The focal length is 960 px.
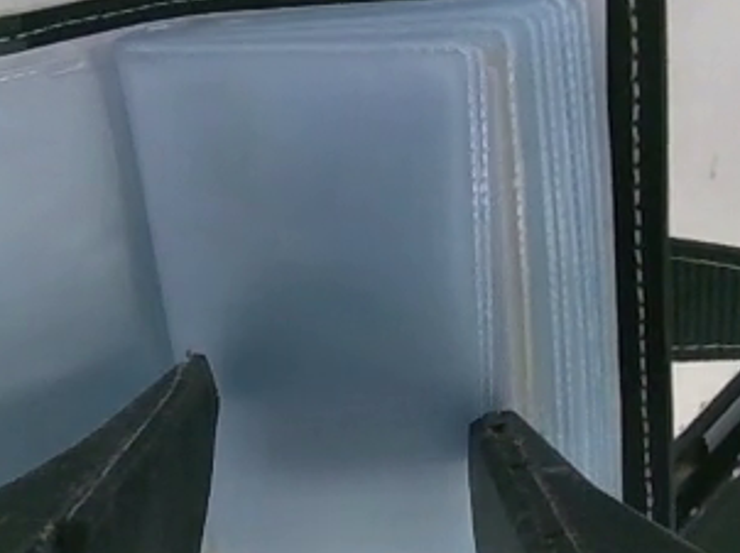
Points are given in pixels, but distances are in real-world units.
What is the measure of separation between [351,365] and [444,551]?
0.036 metres

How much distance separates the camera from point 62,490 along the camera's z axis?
0.104 meters

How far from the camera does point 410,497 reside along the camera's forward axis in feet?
0.488

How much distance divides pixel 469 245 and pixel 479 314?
11 mm

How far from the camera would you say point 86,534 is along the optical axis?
0.091 m

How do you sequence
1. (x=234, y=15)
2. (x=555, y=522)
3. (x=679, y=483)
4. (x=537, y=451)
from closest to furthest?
(x=555, y=522) → (x=537, y=451) → (x=234, y=15) → (x=679, y=483)

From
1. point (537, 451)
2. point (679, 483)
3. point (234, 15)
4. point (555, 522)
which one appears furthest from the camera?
point (679, 483)

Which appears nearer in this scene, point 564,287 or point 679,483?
point 564,287

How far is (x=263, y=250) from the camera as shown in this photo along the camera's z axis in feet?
0.457

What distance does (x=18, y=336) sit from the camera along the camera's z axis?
0.142 meters

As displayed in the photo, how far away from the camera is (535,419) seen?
14.0cm

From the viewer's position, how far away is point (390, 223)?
0.131m

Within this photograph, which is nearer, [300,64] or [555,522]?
[555,522]

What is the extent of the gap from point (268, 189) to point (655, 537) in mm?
72

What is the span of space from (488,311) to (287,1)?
2.06 inches

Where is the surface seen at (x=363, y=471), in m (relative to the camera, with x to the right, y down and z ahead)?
(-0.001, 0.030, 0.149)

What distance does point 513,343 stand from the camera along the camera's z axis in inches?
5.36

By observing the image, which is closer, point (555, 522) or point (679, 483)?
point (555, 522)

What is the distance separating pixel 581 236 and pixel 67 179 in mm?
74

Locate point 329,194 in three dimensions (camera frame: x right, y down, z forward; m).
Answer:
(-0.006, -0.011, 0.133)

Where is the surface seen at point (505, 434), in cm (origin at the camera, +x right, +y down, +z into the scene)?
(1.8, 2.1, 12.7)

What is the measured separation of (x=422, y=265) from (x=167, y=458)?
4.3 cm

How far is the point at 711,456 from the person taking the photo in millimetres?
300
